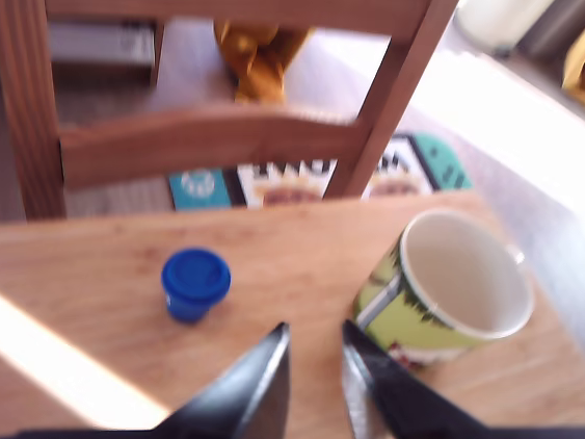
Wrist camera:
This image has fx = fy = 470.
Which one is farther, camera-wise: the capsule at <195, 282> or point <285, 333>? The capsule at <195, 282> is the more distant one.
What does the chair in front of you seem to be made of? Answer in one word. Wood
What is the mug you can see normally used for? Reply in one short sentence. It is normally used for drinking things like coffee or tea.
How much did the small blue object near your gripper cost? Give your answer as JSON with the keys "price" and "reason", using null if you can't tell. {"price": null, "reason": "I can't tell what it cost from what I see."}
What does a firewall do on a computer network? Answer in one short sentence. It monitors network traffic and blocks connections that break its security rules.
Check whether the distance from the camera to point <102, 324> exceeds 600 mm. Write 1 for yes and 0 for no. 0
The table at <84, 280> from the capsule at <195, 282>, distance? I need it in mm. approx 60 mm
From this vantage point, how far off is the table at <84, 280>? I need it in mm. It's about 249 mm away.
